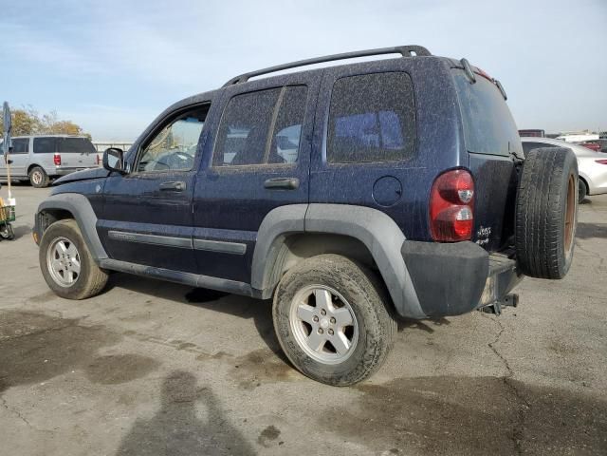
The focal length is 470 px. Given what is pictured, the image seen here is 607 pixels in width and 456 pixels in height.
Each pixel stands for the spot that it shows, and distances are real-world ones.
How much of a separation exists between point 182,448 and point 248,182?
1.68 metres

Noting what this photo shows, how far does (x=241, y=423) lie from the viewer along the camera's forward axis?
257 centimetres

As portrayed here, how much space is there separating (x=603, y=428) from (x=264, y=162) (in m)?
2.51

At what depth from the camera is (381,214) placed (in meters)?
2.65

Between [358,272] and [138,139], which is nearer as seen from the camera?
[358,272]

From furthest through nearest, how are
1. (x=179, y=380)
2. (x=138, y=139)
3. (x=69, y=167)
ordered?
(x=69, y=167) > (x=138, y=139) > (x=179, y=380)

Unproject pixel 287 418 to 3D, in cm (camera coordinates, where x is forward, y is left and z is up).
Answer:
(262, 9, -107)

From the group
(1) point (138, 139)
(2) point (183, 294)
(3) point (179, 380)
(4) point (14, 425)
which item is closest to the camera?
(4) point (14, 425)

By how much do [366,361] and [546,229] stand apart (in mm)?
1300

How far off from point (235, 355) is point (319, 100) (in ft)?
6.26

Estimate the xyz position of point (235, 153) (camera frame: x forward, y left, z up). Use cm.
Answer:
(342, 50, 54)

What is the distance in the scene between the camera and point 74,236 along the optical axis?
4516 millimetres

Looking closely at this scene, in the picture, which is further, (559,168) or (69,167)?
(69,167)

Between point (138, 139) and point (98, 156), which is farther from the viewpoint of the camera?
point (98, 156)

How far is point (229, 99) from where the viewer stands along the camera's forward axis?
357 centimetres

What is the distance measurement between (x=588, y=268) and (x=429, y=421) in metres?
4.17

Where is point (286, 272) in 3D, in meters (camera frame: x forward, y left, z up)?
(3.21, 0.11, -0.30)

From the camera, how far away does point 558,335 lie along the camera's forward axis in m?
3.71

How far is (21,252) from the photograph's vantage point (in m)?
7.11

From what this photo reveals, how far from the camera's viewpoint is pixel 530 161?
113 inches

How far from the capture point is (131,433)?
8.17 feet

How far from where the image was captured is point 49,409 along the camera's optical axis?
274 cm

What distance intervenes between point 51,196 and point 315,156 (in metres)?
3.19
